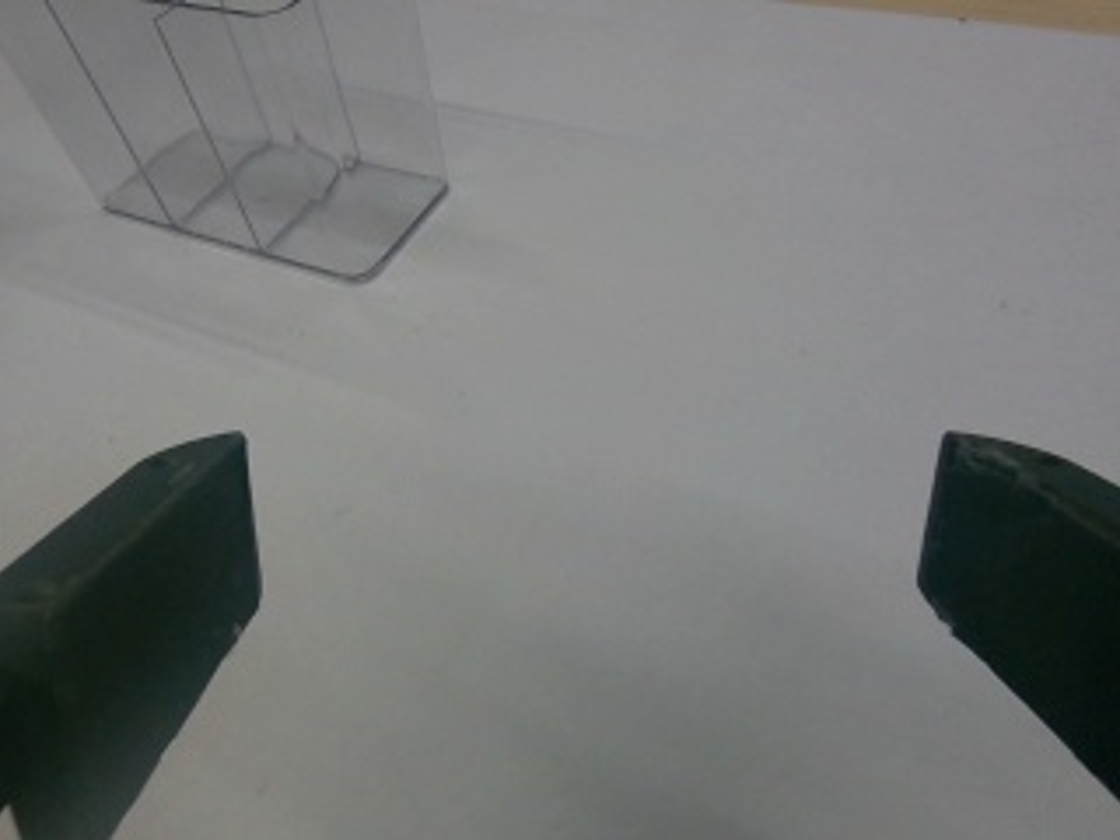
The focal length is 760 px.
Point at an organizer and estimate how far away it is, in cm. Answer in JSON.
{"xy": [236, 110], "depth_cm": 20.6}
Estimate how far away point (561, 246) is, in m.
0.25
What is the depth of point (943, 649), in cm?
15.8
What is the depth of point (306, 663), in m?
0.17
